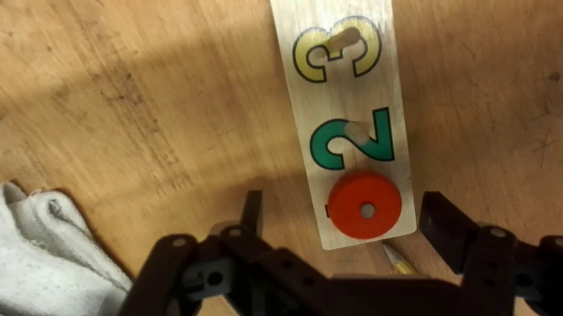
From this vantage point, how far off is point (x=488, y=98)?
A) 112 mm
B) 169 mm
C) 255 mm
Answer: B) 169 mm
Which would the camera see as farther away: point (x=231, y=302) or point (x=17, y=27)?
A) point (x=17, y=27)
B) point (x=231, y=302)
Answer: A) point (x=17, y=27)
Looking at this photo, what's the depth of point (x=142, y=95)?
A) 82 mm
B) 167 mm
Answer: B) 167 mm
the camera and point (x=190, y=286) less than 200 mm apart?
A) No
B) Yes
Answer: B) Yes
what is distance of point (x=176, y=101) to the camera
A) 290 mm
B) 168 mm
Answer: B) 168 mm
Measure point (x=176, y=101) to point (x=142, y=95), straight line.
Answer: 18 mm
